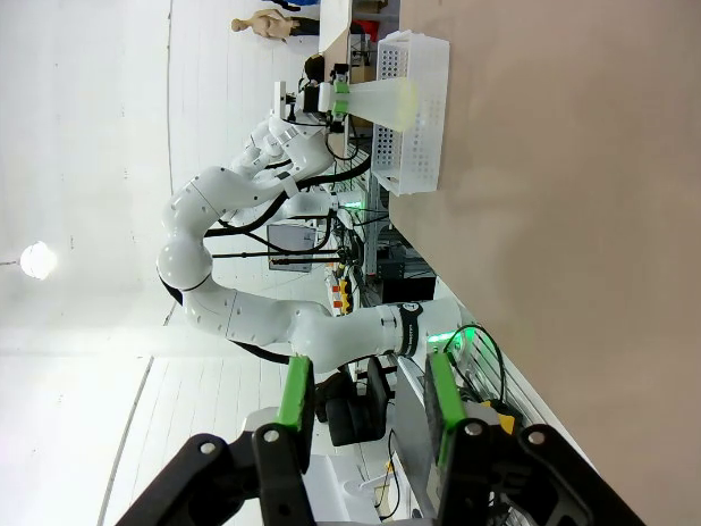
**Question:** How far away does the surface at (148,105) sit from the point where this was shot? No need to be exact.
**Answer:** Roughly 4.1 meters.

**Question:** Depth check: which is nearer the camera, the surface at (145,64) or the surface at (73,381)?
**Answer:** The surface at (73,381).

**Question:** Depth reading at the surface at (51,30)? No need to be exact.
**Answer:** Roughly 3.4 meters.

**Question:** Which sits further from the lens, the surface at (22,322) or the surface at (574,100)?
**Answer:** The surface at (22,322).

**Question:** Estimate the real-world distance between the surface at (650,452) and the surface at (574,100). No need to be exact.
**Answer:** Roughly 0.3 meters.

